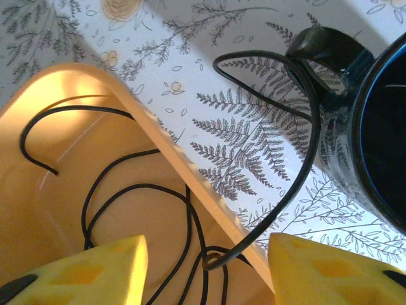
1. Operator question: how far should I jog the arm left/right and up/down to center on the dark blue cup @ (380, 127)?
right: 109 millimetres; up: 21 millimetres
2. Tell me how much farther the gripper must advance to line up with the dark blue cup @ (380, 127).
around 74 millimetres
